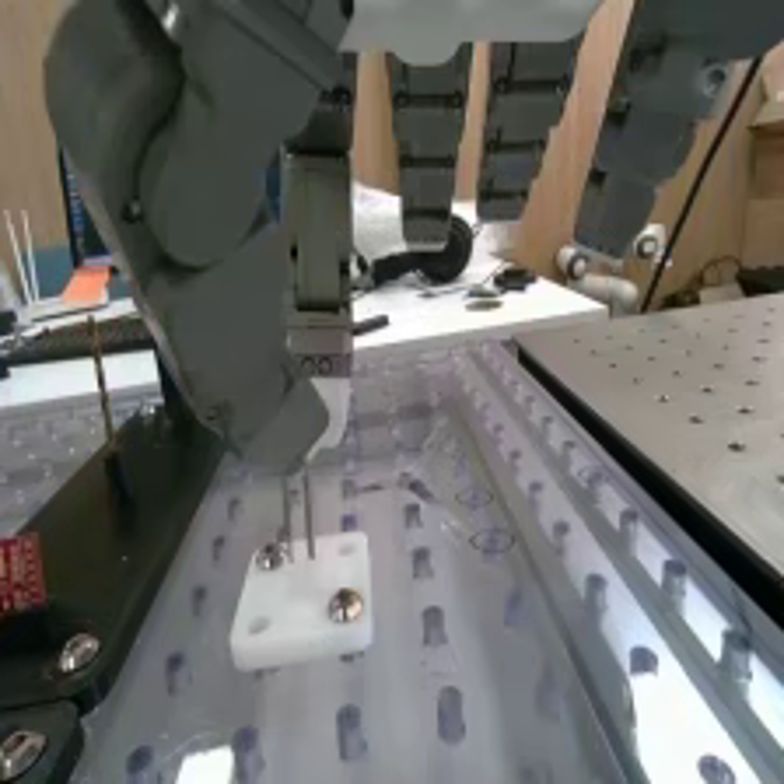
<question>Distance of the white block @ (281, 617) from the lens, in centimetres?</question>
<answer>14</answer>
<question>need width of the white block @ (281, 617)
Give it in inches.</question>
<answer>1</answer>
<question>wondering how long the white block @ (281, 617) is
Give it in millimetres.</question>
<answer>40</answer>
